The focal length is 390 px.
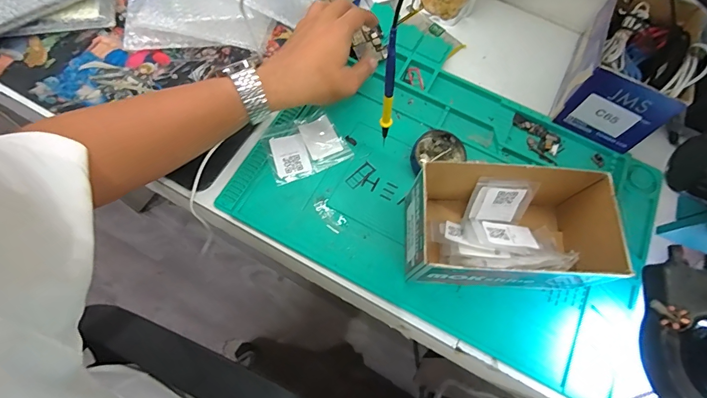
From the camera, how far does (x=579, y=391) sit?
1.283 ft

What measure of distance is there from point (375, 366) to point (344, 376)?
0.299ft

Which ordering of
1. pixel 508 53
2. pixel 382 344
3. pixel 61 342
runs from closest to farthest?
1. pixel 61 342
2. pixel 508 53
3. pixel 382 344

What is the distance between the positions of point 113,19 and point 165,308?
85.7 cm

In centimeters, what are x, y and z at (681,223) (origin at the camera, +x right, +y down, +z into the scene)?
(28.5, 2.1, 33.6)

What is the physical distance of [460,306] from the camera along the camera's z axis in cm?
40.5

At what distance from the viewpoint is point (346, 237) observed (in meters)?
0.423

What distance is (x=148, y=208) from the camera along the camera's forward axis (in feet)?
3.932

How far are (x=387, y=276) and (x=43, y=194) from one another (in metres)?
0.304

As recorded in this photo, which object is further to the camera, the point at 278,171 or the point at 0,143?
the point at 278,171

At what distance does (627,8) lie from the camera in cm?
46.7

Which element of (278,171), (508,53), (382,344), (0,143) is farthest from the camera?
(382,344)

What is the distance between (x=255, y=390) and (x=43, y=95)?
1.423 ft

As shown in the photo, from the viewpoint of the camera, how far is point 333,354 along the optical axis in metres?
1.093

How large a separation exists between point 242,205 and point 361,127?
17.3 cm

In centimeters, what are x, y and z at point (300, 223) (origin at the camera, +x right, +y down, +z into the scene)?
(-5.8, 2.7, 42.6)

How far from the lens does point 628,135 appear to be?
451 mm

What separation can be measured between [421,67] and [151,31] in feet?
1.143

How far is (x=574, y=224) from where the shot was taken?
0.419 m

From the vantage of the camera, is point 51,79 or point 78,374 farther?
point 51,79

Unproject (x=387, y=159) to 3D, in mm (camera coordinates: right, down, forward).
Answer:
(41, -48, 462)

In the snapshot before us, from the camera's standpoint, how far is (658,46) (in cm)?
43.4

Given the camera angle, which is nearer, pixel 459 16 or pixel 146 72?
pixel 146 72
